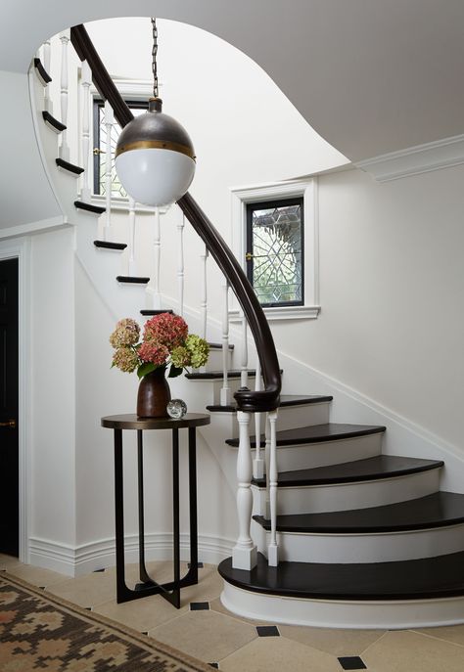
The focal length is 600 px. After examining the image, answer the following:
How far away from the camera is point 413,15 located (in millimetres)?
2283

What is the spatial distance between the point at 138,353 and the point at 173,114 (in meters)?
2.62

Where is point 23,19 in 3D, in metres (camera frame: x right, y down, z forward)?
(-0.77, -1.17, 2.20)

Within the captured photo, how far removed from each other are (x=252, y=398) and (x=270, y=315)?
173 cm

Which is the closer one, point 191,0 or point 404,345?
point 191,0

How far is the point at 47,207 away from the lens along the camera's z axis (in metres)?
3.27

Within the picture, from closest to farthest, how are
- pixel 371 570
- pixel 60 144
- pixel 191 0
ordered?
pixel 191 0, pixel 371 570, pixel 60 144

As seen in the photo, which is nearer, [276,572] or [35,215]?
[276,572]

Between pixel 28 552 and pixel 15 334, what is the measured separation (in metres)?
1.30

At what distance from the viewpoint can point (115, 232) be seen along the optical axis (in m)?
4.72

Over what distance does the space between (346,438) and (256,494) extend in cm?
73

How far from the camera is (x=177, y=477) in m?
2.87

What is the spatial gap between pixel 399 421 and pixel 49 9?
2909 millimetres

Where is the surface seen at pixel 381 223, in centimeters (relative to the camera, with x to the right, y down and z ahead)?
(97, -73, 387)

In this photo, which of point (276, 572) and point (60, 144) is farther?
point (60, 144)

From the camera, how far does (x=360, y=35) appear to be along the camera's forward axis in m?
2.41

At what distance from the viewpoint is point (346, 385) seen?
4.02 m

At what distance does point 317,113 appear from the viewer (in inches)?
121

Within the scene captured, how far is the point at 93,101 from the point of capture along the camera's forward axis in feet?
15.7

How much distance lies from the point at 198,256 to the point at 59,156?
5.38 ft

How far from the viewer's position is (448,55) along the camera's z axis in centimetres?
254

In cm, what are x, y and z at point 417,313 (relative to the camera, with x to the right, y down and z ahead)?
(115, -14, 369)

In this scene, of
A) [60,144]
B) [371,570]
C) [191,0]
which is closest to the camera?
[191,0]
